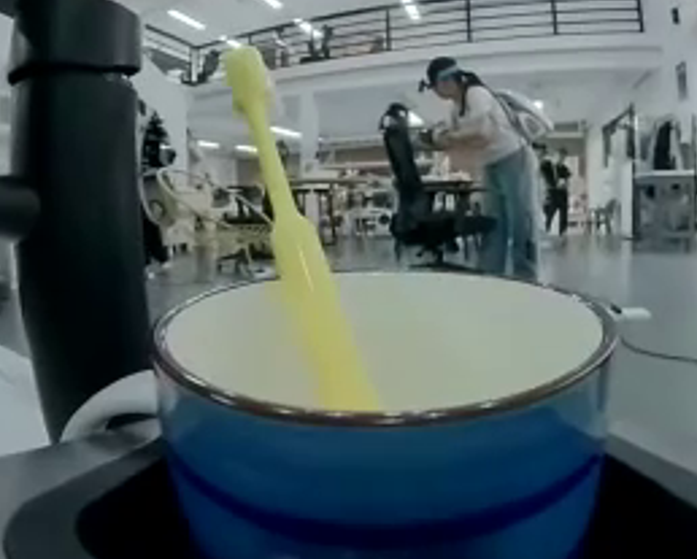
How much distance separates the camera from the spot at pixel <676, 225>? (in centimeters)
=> 330.4 centimeters
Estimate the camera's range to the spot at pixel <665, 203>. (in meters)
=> 3.346 meters
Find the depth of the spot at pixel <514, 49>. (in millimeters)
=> 4528 millimeters
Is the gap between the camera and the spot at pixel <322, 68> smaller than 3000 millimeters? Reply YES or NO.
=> NO
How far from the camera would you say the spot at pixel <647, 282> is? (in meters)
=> 2.183 meters
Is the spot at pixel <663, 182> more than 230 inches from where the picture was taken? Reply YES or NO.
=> NO
